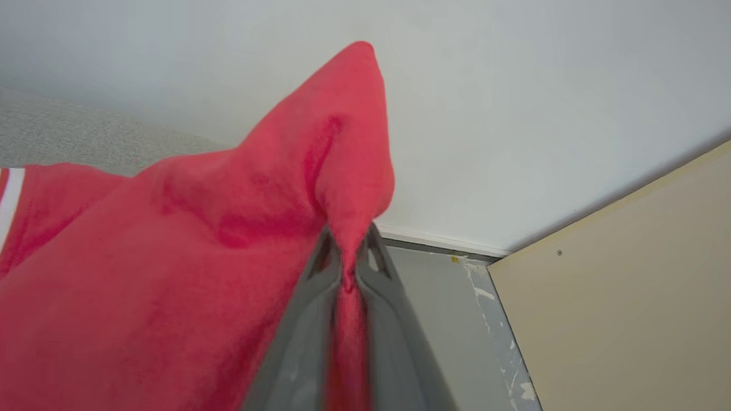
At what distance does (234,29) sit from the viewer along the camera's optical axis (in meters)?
0.34

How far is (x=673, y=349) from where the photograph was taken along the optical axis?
65.6 cm

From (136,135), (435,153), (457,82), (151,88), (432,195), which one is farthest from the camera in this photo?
(432,195)

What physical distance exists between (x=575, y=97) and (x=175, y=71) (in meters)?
0.56

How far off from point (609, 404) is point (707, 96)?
2.188 ft

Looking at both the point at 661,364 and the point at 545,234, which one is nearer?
the point at 661,364

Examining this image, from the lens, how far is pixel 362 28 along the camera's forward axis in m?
0.37

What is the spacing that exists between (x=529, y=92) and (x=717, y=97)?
0.40 metres

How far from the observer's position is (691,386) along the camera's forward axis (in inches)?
24.44

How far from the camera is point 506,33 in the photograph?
1.352 feet

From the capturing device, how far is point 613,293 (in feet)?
2.50

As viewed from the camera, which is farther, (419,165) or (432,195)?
(432,195)

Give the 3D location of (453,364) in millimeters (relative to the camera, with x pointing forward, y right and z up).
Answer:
(744, 202, -365)

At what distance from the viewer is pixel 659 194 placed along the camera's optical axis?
727mm

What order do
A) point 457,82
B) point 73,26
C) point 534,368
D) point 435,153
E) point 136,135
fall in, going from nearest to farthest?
point 136,135
point 73,26
point 457,82
point 435,153
point 534,368

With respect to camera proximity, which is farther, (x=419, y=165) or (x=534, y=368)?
(x=534, y=368)

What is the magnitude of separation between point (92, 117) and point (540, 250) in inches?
38.65

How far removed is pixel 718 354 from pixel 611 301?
0.663 feet

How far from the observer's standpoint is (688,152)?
28.13 inches

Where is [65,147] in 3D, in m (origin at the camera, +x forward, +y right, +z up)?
(0.209, -0.195, 0.038)

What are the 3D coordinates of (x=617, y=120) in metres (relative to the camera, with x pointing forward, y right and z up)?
(0.584, 0.443, 0.150)

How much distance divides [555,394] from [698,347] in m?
0.33

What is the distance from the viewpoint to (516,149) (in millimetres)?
594
